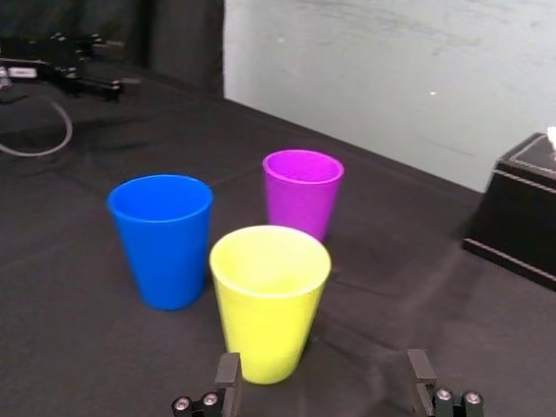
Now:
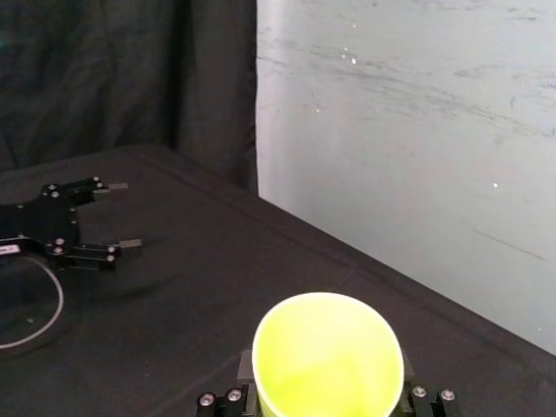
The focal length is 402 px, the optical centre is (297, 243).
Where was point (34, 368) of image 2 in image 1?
[49, 181]
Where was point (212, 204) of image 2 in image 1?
[189, 101]
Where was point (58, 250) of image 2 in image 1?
[71, 75]
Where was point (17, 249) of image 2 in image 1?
[34, 74]
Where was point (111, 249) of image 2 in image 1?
[115, 82]
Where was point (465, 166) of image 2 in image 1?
[408, 78]
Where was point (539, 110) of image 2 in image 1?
[466, 22]
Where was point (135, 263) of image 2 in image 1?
[125, 131]
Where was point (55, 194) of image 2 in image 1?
[62, 38]
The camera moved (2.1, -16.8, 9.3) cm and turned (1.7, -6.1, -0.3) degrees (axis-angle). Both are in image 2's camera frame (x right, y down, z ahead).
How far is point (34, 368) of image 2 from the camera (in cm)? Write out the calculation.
In image 1: (49, 181)
Lens distortion: small
With the camera's turn undone = (49, 181) rotated by (-1.7, 6.1, 0.3) degrees = (106, 195)
Parallax in y = 195 - 368 = -173 px
Pixels from centre = 195 - 243 = -48 px
Depth = (focal length * move down - pixels from centre * move ahead) / parallax = (402 * (-16.8) - (-48) * 9.3) / (-173) = (-6753.6 - (-446.4)) / (-173) = -6307.2 / (-173) = 36.5 cm
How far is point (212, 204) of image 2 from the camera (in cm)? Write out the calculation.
In image 1: (189, 101)
Lens distortion: small
With the camera's turn undone = (189, 101) rotated by (-1.7, 6.1, 0.3) degrees = (235, 117)
Parallax in y = 117 - 204 = -87 px
Pixels from centre = 117 - 243 = -126 px
Depth = (focal length * move down - pixels from centre * move ahead) / parallax = (402 * (-16.8) - (-126) * 9.3) / (-87) = (-6753.6 - (-1171.8)) / (-87) = -5581.8 / (-87) = 64.2 cm
